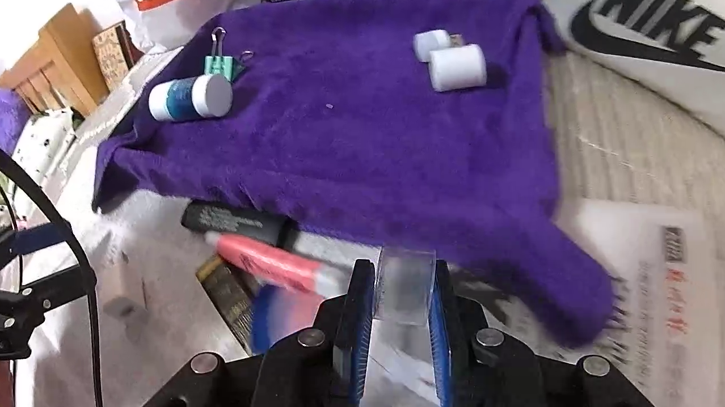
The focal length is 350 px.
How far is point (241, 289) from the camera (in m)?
0.159
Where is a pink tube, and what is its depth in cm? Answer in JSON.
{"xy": [274, 265], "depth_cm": 15.9}
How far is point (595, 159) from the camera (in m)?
0.190
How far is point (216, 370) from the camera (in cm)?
6.1
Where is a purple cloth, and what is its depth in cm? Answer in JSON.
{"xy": [337, 135], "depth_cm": 22.1}
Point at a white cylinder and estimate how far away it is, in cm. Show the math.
Location: (454, 68)
Edge pixels: (429, 72), (485, 63)
Span in the image = sqrt((485 - 429)^2 + (72 - 63)^2) = 57 px
Actual span: about 3.6 cm
Depth = focal length * actual span / span in the image = 350 * 3.6 / 57 = 22.1 cm
